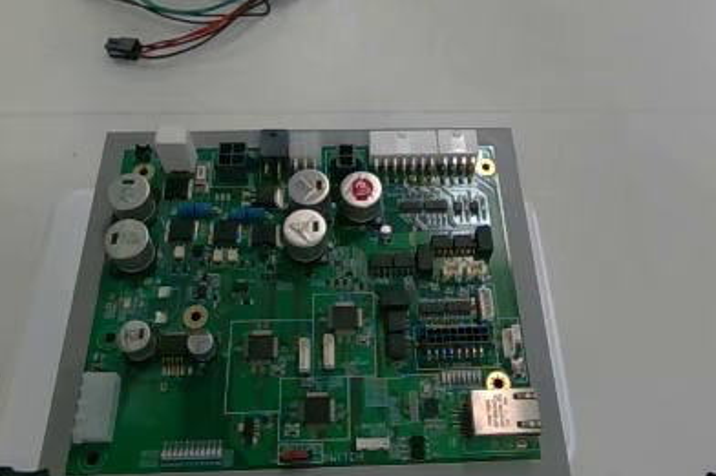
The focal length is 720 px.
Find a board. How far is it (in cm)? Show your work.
Pixel: (417, 329)
Edges: (95, 308), (516, 292)
Apparent size = √((516 - 95)² + (308 - 292)²) = 421 px
Real size ≈ 17.0 cm
Depth = focal length · real size / apparent size = 720 · 17.0 / 421 = 29.1 cm
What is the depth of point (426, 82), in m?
0.544
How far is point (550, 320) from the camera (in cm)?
43.6
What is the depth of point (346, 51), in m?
0.559
